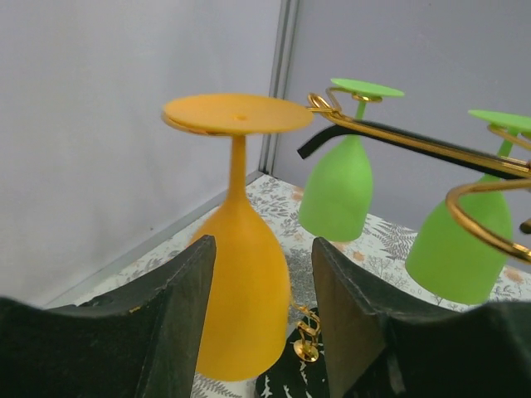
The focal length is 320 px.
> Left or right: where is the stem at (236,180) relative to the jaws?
left
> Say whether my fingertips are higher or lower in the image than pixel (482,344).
higher
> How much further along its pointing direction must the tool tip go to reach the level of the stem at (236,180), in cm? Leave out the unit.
4.8
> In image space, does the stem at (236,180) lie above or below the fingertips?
above
